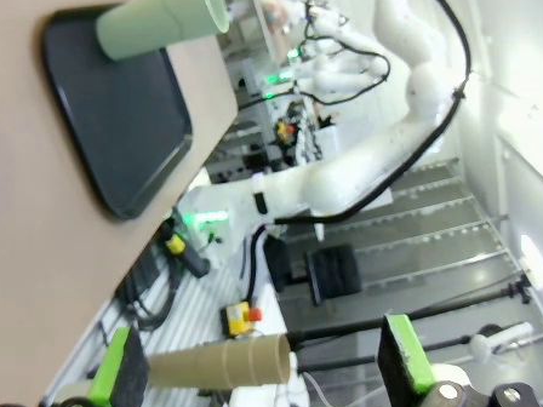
Euclidean distance the tray seen at (x=114, y=112) to point (x=469, y=328) (feet) ... 12
the tray seen at (x=114, y=112) z distance from camera (feet) ... 2
point (x=257, y=238) depth estimate (feet) ... 4
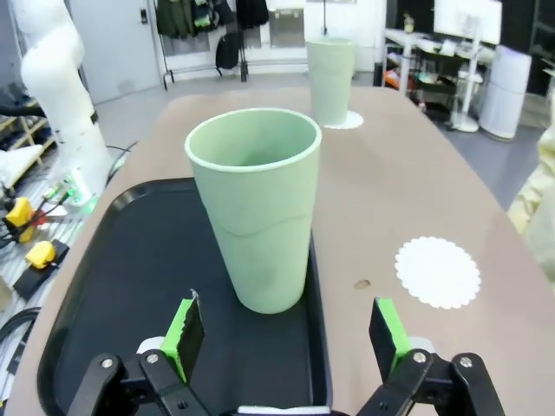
Euclidean distance point (x=475, y=267) to point (x=219, y=383) (feet) ... 1
the bare coaster seen at (x=438, y=271) z distance from camera (feet) ... 1
point (x=368, y=67) depth estimate (feet) ... 12
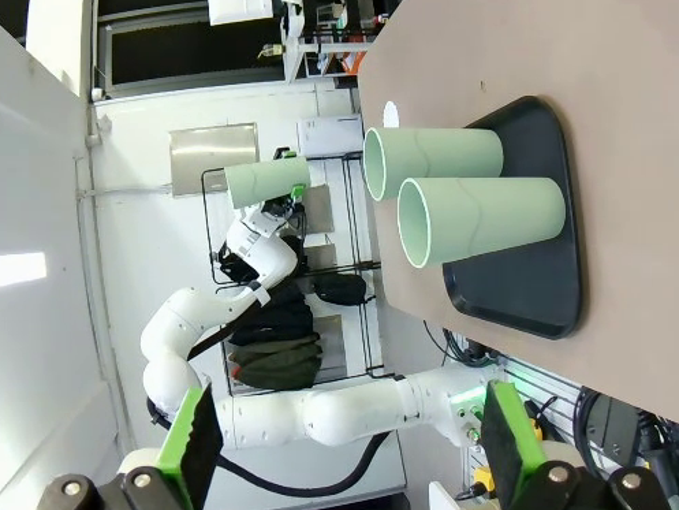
Euclidean distance point (x=351, y=29) to the tray seen at (x=540, y=285) (feet) ... 9
the tray seen at (x=540, y=285) z distance from camera (feet) ... 2
point (x=351, y=29) depth estimate (feet) ... 10
